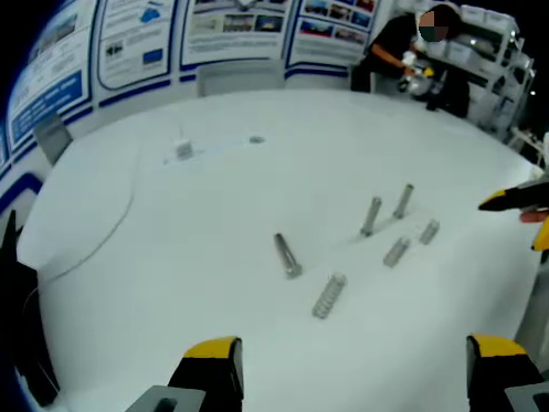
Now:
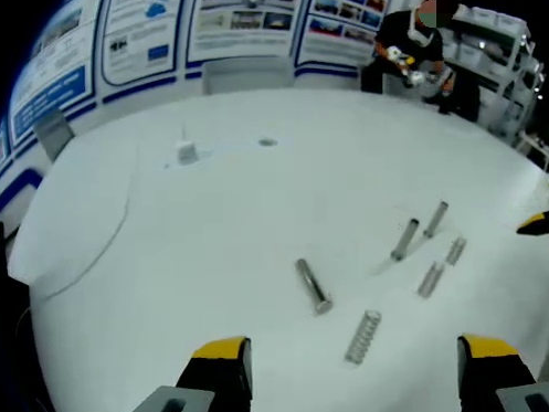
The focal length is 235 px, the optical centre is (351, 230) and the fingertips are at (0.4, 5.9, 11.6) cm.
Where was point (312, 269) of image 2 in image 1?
[287, 242]
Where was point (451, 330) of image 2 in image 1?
[414, 295]
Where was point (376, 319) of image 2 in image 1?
[341, 282]
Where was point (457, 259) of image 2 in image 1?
[431, 238]
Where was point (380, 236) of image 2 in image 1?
[352, 216]
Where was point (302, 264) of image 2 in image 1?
[278, 238]
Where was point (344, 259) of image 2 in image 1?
[316, 233]
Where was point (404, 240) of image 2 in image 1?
[370, 216]
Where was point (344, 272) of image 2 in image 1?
[315, 244]
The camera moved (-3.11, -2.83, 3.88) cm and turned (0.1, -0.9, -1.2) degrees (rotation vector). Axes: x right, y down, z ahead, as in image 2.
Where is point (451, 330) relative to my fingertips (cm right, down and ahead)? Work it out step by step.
In image 1: (414, 295)
Lens distortion: too large to triangulate
Depth by eye ≈ 21.8 cm
Right of the camera ≈ 10.7 cm
Down from the camera ≈ 10.7 cm
Offset = (right, down, depth) − fingertips = (10.7, 10.7, 21.8) − (0.4, 5.9, 11.6) = (10.3, 4.8, 10.2) cm
Would the fingertips close on that exact spot? no
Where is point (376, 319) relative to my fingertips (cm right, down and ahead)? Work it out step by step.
In image 1: (341, 282)
Lens distortion: too large to triangulate
Depth by eye ≈ 21.3 cm
Right of the camera ≈ 2.4 cm
Down from the camera ≈ 8.5 cm
Offset = (right, down, depth) − fingertips = (2.4, 8.5, 21.3) − (0.4, 5.9, 11.6) = (2.0, 2.6, 9.7) cm
Would the fingertips close on that exact spot? no
